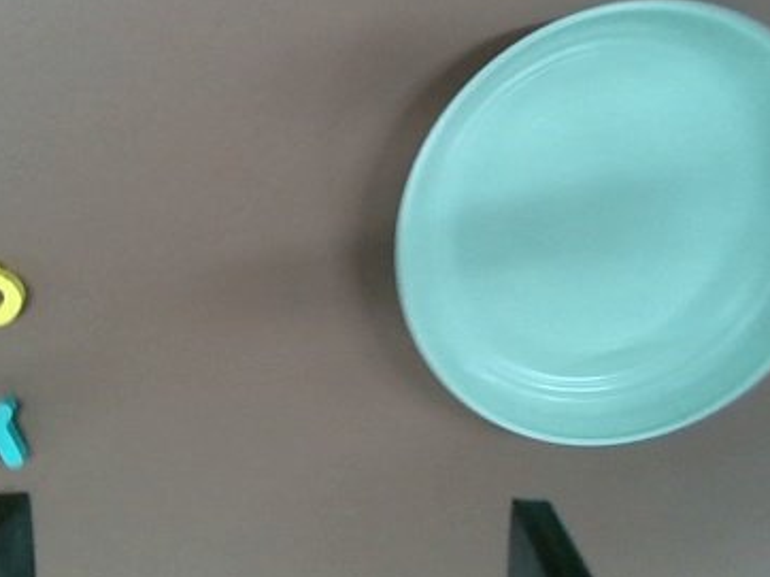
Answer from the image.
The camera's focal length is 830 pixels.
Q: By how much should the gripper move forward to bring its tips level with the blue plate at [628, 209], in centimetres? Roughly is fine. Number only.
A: 21
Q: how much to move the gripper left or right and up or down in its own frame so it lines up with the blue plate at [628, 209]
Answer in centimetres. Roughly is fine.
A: right 14, then up 4
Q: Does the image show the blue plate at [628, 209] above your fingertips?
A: yes
